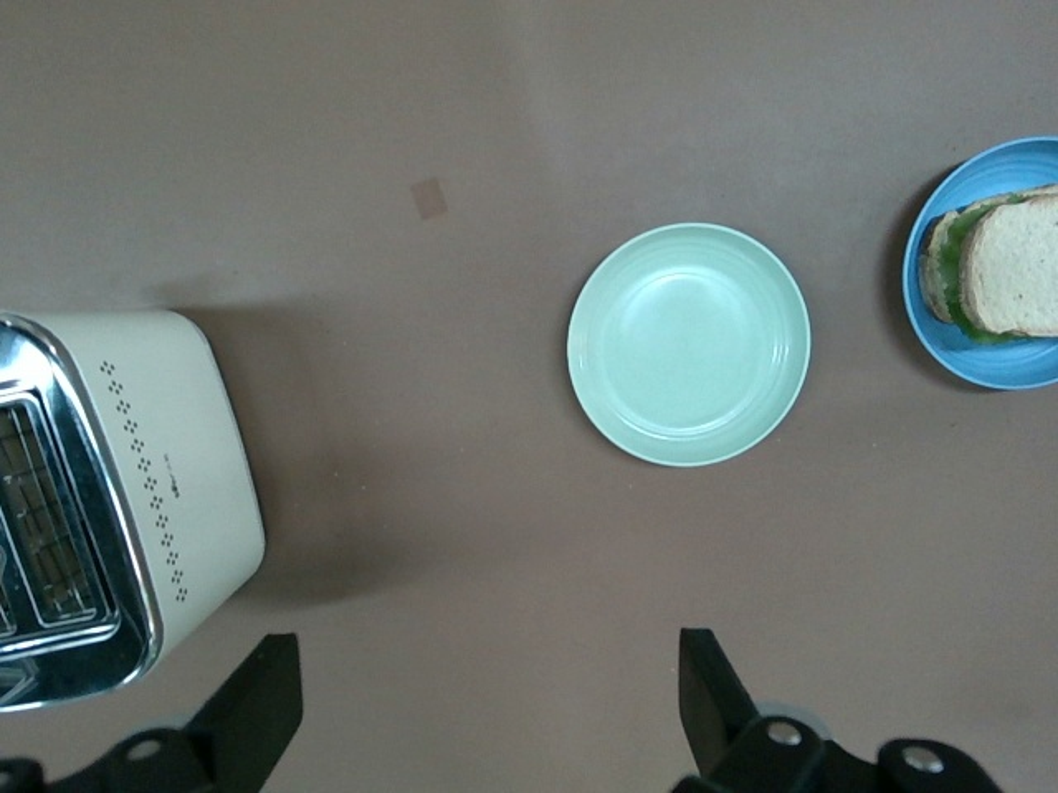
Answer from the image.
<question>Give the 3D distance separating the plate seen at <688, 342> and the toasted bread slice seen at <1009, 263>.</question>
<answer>Straight line: 239 mm.</answer>
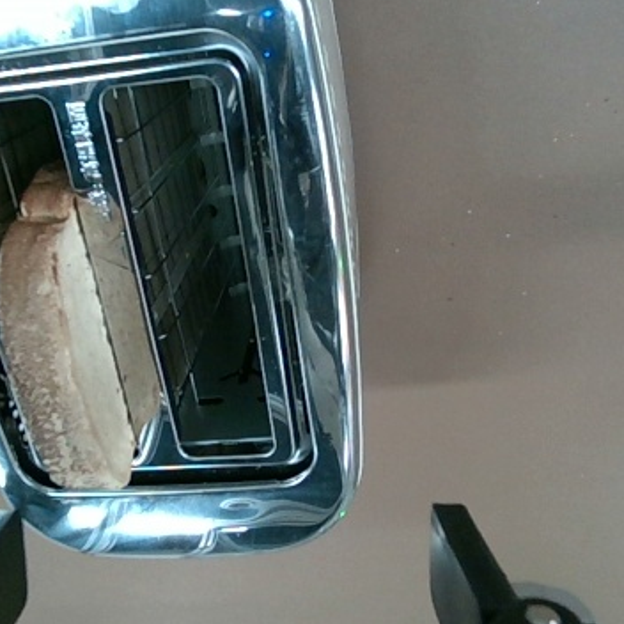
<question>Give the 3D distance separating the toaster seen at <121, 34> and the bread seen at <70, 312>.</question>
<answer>Straight line: 82 mm.</answer>
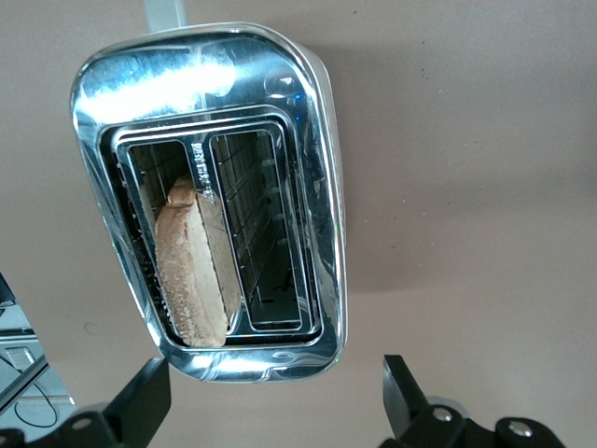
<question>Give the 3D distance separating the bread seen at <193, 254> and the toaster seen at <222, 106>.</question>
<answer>Straight line: 82 mm.</answer>
